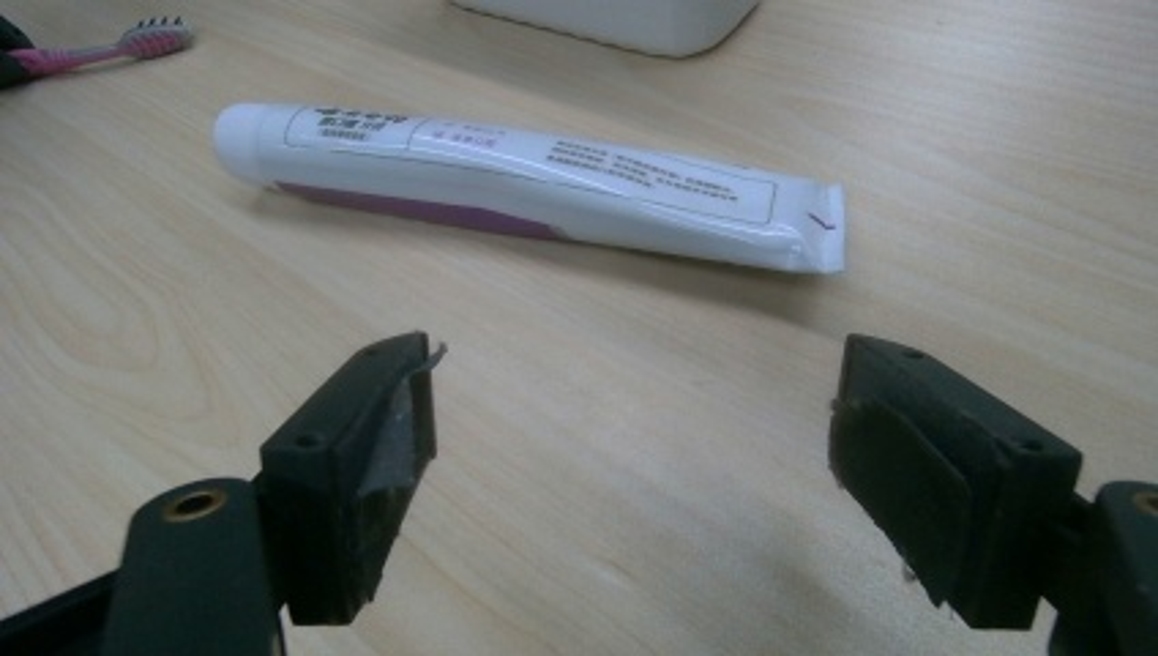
What's the range from the camera to the white toothpaste tube @ (492, 179), in centimetres? -> about 16.8 cm
distance the pink-handled toothbrush @ (159, 36) and the white toothpaste tube @ (492, 179)
Measure in centimetres. -> about 23.1 cm
Can you estimate how wide the white toothpaste tube @ (492, 179) actually is, in centimetres? -> about 2.8 cm
